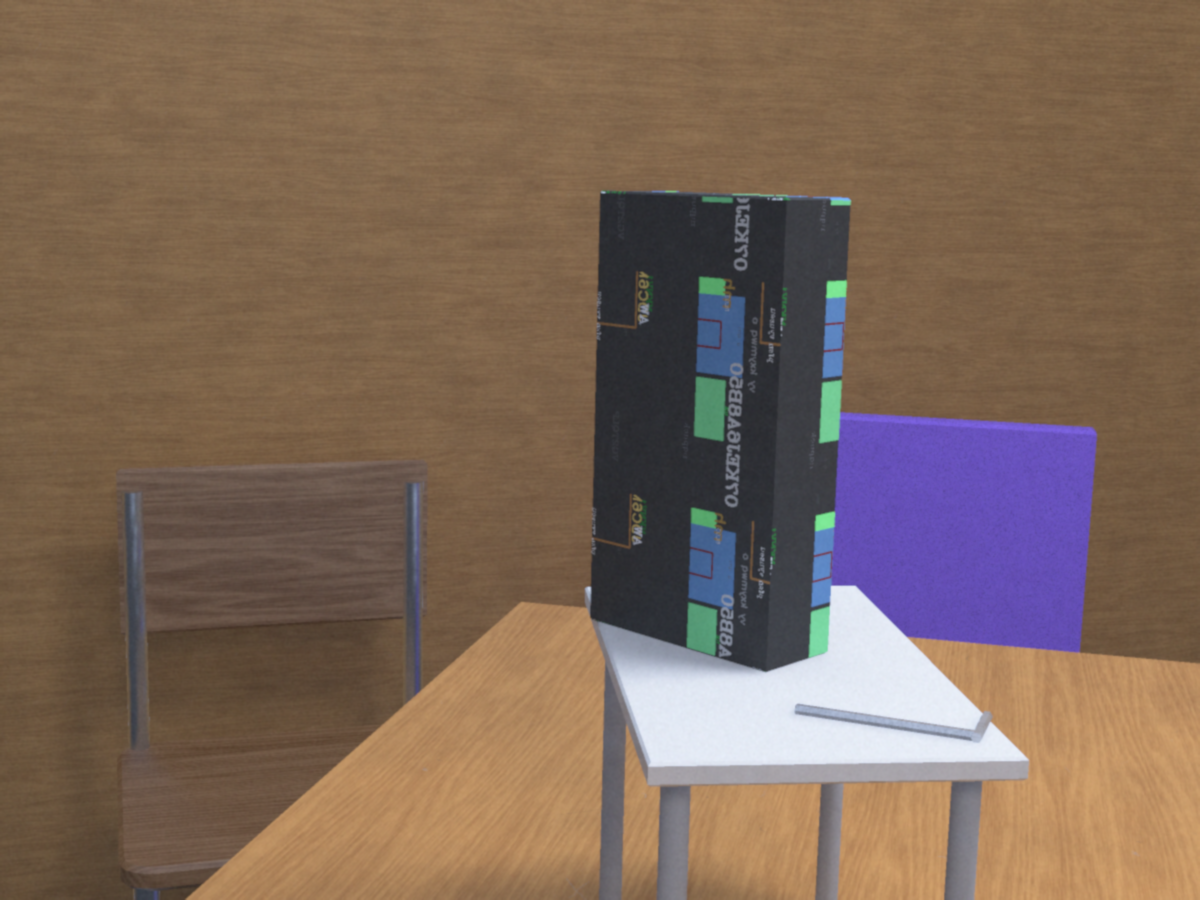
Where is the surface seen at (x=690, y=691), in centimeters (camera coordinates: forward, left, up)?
(55.8, -3.2, -8.5)

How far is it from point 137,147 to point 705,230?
1887mm

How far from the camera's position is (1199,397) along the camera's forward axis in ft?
9.520

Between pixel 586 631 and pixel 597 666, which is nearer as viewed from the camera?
pixel 597 666

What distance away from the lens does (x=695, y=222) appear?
0.580 metres

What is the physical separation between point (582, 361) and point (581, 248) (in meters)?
0.180

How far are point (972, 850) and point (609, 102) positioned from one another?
2075 millimetres

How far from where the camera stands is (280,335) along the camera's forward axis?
2.397m

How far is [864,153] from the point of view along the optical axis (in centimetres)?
262.4

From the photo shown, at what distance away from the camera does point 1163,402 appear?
288.1 cm

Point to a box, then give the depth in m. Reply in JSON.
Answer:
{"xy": [718, 420], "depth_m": 0.583}

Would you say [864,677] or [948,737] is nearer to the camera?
[948,737]

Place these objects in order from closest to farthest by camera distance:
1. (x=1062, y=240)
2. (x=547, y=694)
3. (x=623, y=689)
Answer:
(x=623, y=689) → (x=547, y=694) → (x=1062, y=240)

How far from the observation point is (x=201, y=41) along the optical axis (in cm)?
229.1

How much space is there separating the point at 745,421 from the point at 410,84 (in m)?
1.923

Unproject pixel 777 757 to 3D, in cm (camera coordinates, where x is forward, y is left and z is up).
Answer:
(49.7, -5.6, -9.6)

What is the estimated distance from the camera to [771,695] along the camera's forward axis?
0.556 metres

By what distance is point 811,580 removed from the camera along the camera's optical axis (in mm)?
592
